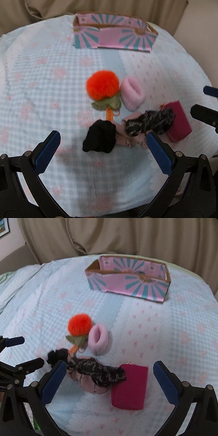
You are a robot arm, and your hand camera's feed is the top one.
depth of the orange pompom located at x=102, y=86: 23.8 centimeters
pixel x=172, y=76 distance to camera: 36.6 centimeters
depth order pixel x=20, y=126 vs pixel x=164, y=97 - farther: pixel x=164, y=97
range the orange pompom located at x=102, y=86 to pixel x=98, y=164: 17.8 centimeters
